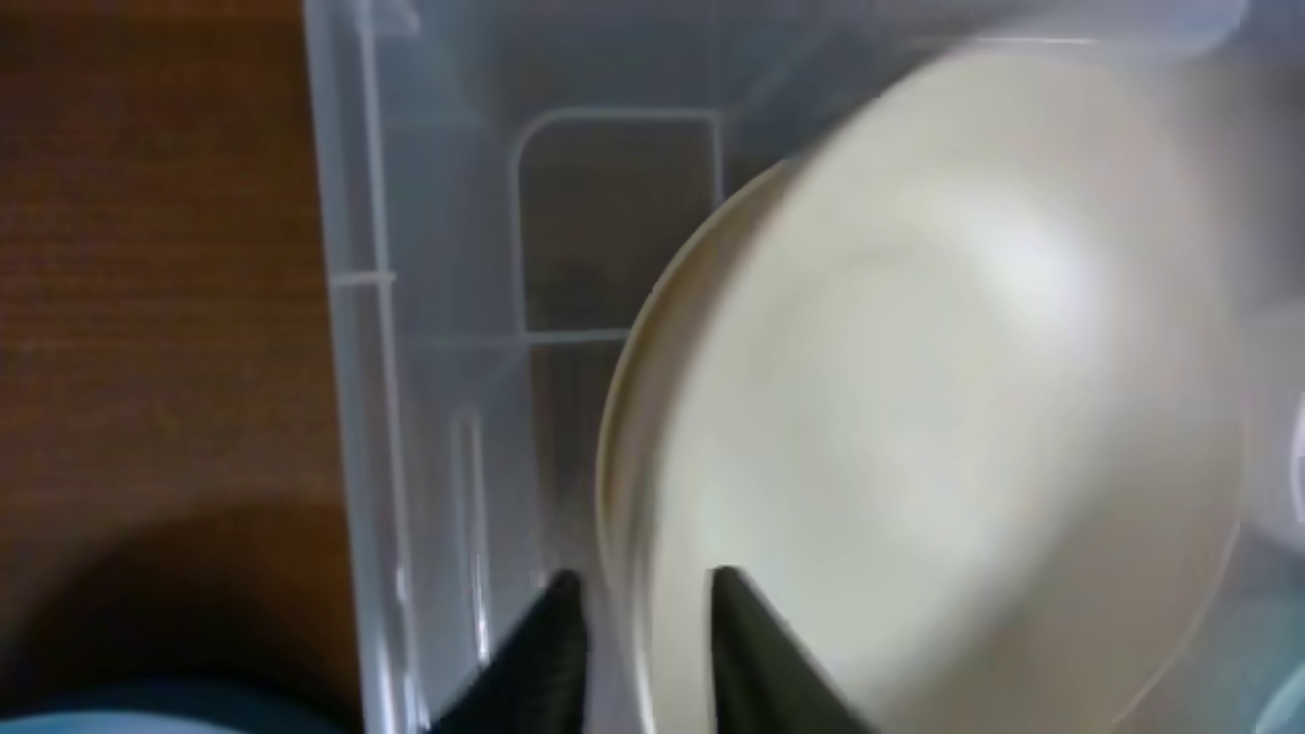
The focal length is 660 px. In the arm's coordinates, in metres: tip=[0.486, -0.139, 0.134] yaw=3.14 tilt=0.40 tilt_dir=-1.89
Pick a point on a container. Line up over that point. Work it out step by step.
Container: pixel (545, 129)
Spot straight below the gripper: (602, 432)
Error right in the picture ≈ -0.019 m
Error up in the picture ≈ 0.103 m
Picture right, in the arm's axes = (cos(yaw), sin(yaw)) = (cos(3.14), sin(3.14)) = (-1.000, 0.002)
Picture up, in the arm's axes = (-sin(yaw), cos(yaw)) = (-0.002, -1.000)
Move = error right × picture right + error up × picture up = -0.019 × (-1.000, 0.002) + 0.103 × (-0.002, -1.000) = (0.019, -0.103) m
New position = tip + move = (0.486, -0.139) + (0.019, -0.103) = (0.505, -0.242) m
Distance to move = √(0.019² + (-0.103)²) = 0.105 m
Lined up before the move (within 0.02 m)? 0.105 ≥ 0.02, so no
